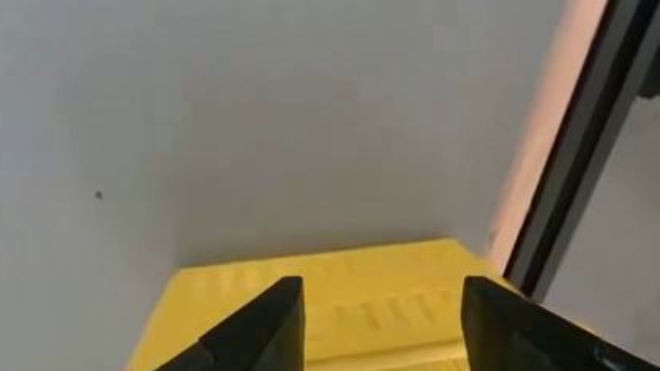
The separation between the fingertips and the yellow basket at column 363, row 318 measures 1.9 centimetres.
